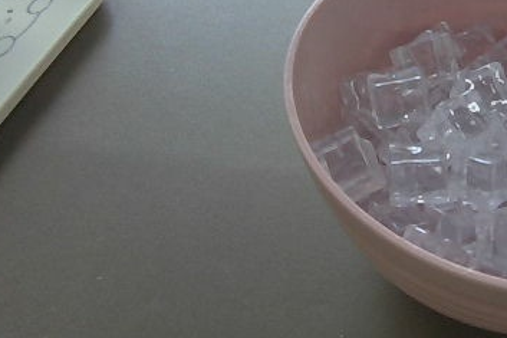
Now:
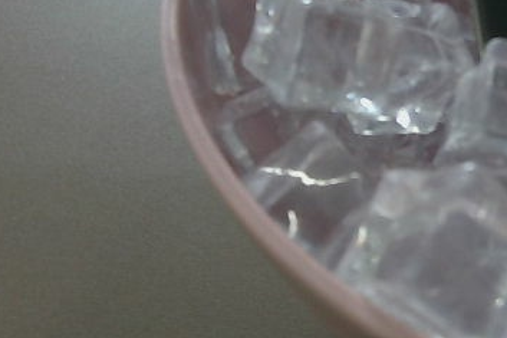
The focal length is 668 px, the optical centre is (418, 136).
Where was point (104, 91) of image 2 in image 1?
[217, 112]
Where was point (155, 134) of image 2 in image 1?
[250, 142]
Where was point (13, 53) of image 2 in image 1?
[157, 83]
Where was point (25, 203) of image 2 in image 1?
[169, 180]
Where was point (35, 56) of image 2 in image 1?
[172, 86]
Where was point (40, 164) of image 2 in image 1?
[178, 157]
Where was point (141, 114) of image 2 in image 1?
[241, 129]
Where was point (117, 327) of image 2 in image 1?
[226, 258]
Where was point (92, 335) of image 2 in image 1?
[212, 261]
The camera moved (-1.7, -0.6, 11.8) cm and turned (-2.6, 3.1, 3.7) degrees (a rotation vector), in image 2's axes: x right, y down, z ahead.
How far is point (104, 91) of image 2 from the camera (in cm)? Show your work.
Match in image 1: (217, 112)
Lens distortion: small
With the camera's turn undone = (217, 112) rotated by (2.6, -3.1, -3.7) degrees = (174, 95)
Disparity in x = 174 - 104 = 70 px
Pixels from centre = 174 - 418 = -244 px
Depth = (focal length * move right - pixels from centre * move ahead) / disparity = (668 * (-1.7) - (-244) * 11.8) / 70 = (-1135.6 - (-2879.2)) / 70 = 1743.6 / 70 = 24.9 cm
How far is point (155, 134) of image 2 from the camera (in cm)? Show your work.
Match in image 1: (250, 142)
Lens distortion: small
With the camera's turn undone = (250, 142) rotated by (2.6, -3.1, -3.7) degrees = (211, 124)
Disparity in x = 211 - 155 = 56 px
Pixels from centre = 211 - 418 = -207 px
Depth = (focal length * move right - pixels from centre * move ahead) / disparity = (668 * (-1.7) - (-207) * 11.8) / 56 = (-1135.6 - (-2442.6)) / 56 = 1307 / 56 = 23.3 cm
